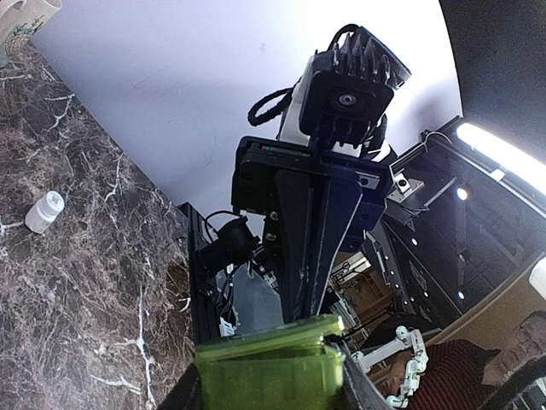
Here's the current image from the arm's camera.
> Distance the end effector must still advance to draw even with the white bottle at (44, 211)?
The white bottle at (44, 211) is 16.4 cm ahead.
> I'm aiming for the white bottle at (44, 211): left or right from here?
That's left.
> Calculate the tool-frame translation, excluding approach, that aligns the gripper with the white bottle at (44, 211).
It's 24.0 cm left and 2.0 cm down.
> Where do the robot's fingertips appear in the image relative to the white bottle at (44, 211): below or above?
In the image, the robot's fingertips are below the white bottle at (44, 211).
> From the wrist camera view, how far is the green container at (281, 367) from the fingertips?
It measures 3.2 cm.
